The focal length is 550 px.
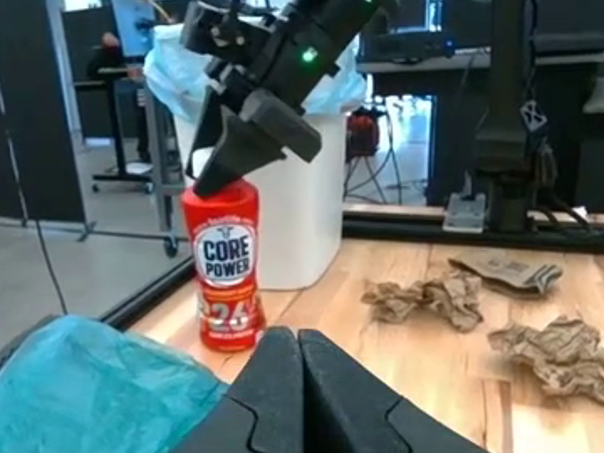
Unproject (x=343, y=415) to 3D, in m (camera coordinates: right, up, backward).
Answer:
(0.005, -0.025, -0.070)

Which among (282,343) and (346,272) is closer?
(282,343)

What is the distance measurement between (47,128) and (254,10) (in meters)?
3.200

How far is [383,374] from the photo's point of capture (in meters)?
0.459

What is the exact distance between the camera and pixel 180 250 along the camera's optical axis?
313.7cm

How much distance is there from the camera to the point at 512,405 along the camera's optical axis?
1.362 feet

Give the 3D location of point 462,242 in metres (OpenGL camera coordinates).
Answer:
(0.218, -0.023, -0.767)

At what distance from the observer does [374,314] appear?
564mm

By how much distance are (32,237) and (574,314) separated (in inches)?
139.47

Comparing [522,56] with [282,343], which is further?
[522,56]

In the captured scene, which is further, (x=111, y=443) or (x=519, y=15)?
(x=519, y=15)

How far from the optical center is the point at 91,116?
4331 mm

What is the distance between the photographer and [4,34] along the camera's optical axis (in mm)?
3034

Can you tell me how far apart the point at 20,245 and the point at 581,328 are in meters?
3.488

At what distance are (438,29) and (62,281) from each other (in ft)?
7.519

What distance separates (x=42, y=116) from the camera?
318.1 cm

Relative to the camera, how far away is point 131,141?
4444 mm
